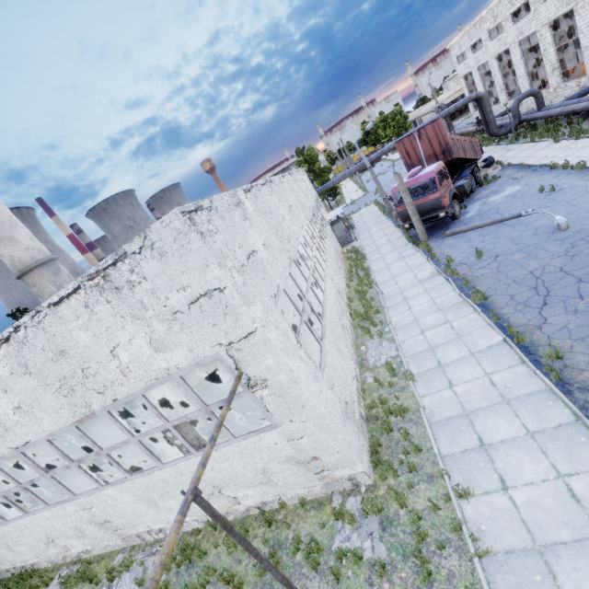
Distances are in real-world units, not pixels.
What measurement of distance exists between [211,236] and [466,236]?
1525 centimetres

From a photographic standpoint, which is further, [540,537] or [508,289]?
[508,289]

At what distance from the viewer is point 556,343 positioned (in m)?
8.11

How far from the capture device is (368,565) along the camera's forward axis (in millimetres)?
6230

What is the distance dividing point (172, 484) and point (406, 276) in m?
13.8

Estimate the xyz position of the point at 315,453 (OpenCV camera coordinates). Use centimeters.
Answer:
(52, 399, 739)

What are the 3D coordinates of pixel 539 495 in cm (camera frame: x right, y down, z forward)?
(474, 389, 569)

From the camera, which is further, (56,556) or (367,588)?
(56,556)

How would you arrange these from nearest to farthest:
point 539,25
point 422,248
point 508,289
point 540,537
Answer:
point 540,537
point 508,289
point 422,248
point 539,25

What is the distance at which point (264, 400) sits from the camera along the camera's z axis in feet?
22.4

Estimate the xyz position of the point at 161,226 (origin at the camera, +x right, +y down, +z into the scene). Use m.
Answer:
(-2.41, -1.23, 5.34)

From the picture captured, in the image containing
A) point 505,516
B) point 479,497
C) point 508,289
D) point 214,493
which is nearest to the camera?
point 505,516

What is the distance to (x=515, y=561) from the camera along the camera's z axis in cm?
514

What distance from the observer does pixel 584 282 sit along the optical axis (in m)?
9.30

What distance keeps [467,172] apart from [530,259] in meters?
11.9

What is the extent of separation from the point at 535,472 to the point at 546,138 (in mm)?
26694

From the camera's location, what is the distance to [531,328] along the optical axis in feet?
29.4

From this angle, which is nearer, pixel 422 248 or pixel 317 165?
pixel 422 248

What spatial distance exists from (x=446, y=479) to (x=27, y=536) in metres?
14.9

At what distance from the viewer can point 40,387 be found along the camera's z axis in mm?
7488

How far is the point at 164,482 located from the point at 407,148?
22313 millimetres

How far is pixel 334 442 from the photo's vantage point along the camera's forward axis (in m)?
7.16

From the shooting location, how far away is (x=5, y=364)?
23.9ft
